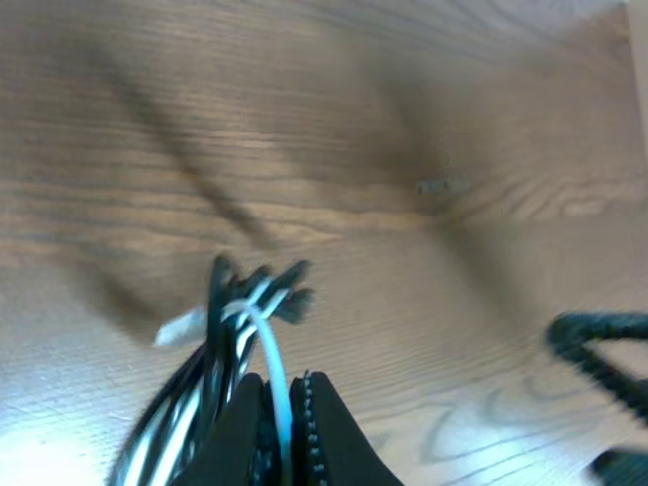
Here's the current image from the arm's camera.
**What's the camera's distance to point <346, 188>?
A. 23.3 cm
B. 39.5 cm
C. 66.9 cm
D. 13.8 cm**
B.

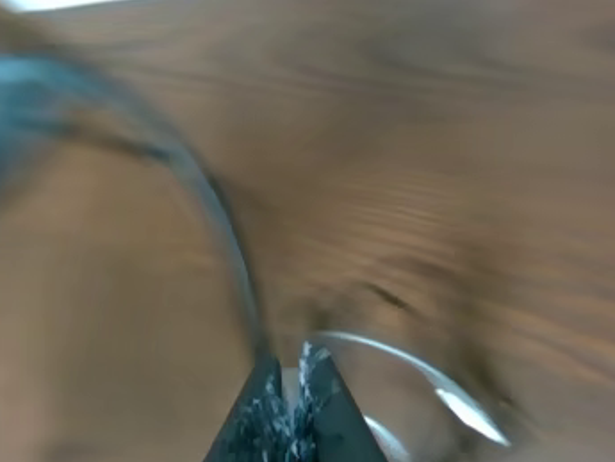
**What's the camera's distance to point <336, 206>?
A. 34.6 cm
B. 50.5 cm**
B.

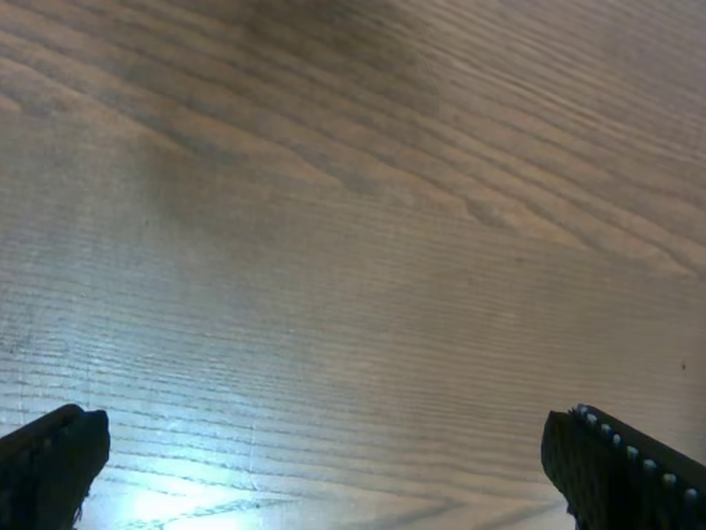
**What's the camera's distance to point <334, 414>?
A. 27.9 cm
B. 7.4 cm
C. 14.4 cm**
A.

